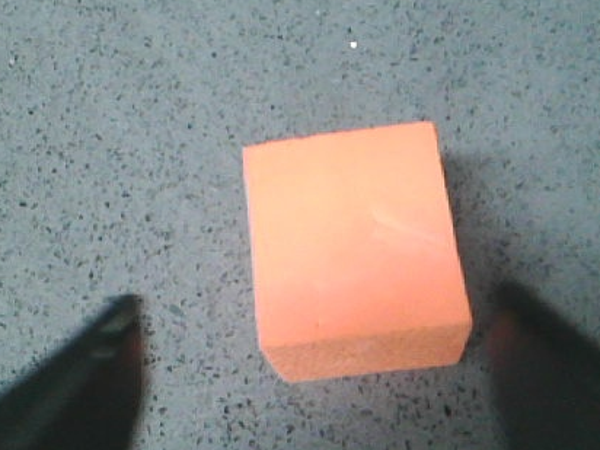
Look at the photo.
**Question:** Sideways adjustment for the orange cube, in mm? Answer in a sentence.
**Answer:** The sideways correction needed to align the end effector with the orange cube is 9 mm right.

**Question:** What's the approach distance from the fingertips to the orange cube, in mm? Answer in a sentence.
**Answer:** The along-axis distance from the fingertips to the orange cube works out to 76 mm.

